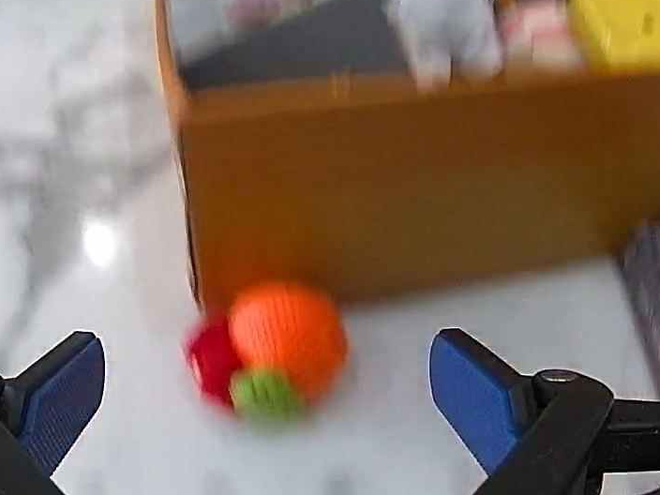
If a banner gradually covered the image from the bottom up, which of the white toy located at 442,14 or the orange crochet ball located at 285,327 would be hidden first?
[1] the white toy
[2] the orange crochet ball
2

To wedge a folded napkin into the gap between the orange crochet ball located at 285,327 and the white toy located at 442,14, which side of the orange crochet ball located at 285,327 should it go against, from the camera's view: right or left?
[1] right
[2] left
1

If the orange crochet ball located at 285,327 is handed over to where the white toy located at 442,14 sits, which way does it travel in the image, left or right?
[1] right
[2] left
1

